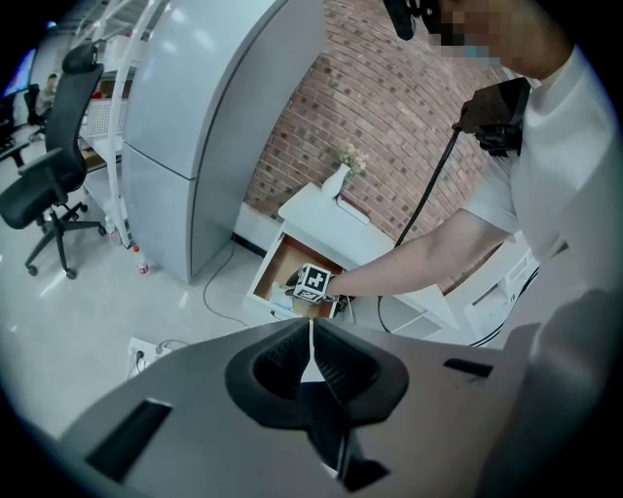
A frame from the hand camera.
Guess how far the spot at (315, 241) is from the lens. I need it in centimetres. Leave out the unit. 52.0
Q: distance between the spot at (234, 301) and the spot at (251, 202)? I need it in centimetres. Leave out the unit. 76.2
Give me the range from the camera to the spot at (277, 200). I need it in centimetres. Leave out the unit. 108.9
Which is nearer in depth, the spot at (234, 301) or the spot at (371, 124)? spot at (371, 124)
